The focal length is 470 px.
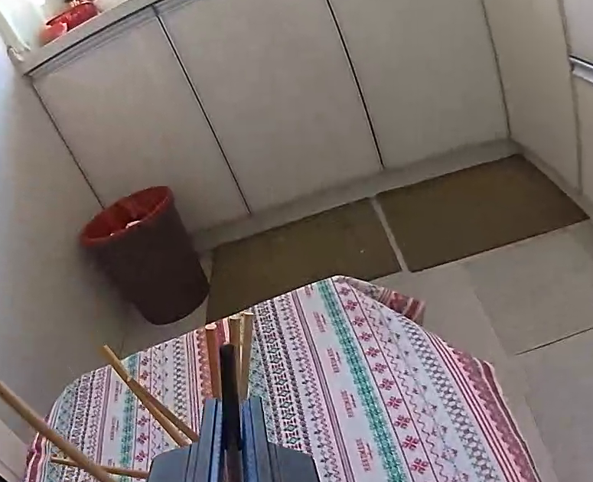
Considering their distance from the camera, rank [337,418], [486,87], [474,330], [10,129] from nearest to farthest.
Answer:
1. [337,418]
2. [474,330]
3. [10,129]
4. [486,87]

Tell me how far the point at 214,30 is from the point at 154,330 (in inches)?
31.43

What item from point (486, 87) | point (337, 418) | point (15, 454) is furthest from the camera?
point (486, 87)

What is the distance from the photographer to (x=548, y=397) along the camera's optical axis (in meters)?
0.680

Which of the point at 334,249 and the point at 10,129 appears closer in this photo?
the point at 10,129

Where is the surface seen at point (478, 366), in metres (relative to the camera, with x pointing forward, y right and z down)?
(0.501, 0.213, 0.137)

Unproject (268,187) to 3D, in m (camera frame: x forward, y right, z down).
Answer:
(1.329, -0.078, -0.151)

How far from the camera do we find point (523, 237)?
1.029m

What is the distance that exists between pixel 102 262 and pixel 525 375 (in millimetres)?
984

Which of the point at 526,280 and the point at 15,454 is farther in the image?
the point at 526,280

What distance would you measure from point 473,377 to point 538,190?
2.832 ft

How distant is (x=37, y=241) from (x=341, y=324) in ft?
2.433

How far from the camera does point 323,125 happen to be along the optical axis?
1241mm

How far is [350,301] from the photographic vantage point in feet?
2.079

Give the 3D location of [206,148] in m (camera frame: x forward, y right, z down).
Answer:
(1.250, -0.237, -0.255)

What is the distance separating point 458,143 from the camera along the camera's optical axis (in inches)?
50.77

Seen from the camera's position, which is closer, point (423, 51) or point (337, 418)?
point (337, 418)

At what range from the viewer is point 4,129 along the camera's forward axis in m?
0.939

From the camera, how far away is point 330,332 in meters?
0.599

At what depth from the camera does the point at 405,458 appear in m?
0.417

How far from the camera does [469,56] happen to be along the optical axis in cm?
114.5

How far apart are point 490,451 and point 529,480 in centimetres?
5.1

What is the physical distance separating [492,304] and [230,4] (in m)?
0.907
